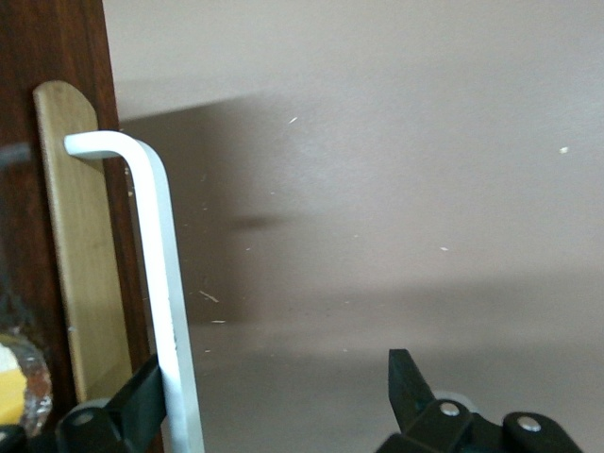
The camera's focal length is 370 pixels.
> Figure out whether pixel (396, 283) or the white bar handle at (161, 284) is nearer the camera.
The white bar handle at (161, 284)
> For this image, determine the depth of pixel (298, 364). A rough figure will do. Say it as you would aloud.
Twenty-eight centimetres
> Estimate the camera's range to pixel (501, 269). A rough figure will do. Say it as you would aloud.
Twenty-five centimetres
> Any idea how far pixel (298, 364) is from the white bar handle at (161, 284)? A rough figure will do. Say it as you would aloud.
Eighteen centimetres
> How far is pixel (436, 402) away from pixel (426, 243)? A rough figure will do. Say it as you would aloud.
Sixteen centimetres
> What's the distance to pixel (426, 243) from the camera position? A rough figure will do. Say it as you would aloud.
Twenty-six centimetres
> Which is further into the scene, pixel (436, 402) or pixel (333, 324)?
Pixel (333, 324)
> From this vantage point, how far off is pixel (382, 142)? A rough figure will do. Say it as you would aloud.
Twenty-six centimetres
